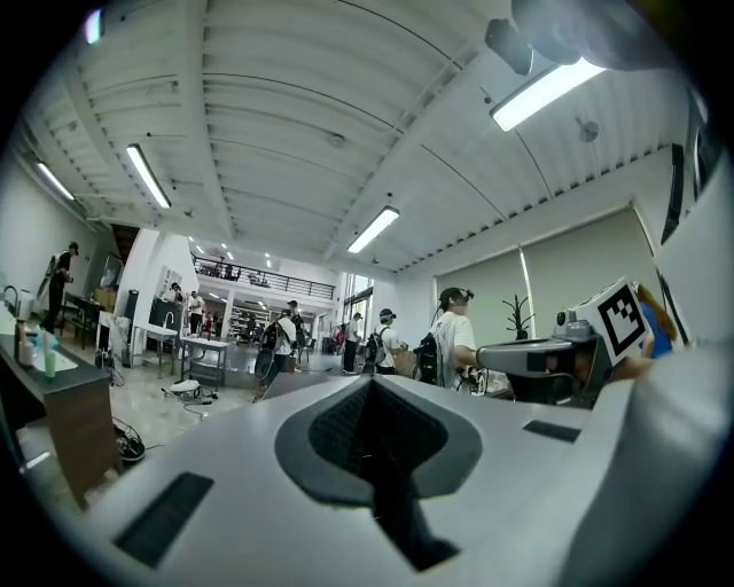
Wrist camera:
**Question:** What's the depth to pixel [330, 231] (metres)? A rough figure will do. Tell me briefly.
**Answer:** The camera is separated from pixel [330, 231] by 2.76 metres.

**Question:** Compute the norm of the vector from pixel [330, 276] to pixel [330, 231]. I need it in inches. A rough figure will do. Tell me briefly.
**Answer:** Pixel [330, 276] and pixel [330, 231] are 80 inches apart.

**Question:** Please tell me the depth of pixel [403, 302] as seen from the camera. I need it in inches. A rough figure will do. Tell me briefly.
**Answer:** The depth of pixel [403, 302] is 155 inches.

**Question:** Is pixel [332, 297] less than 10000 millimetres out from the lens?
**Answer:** yes

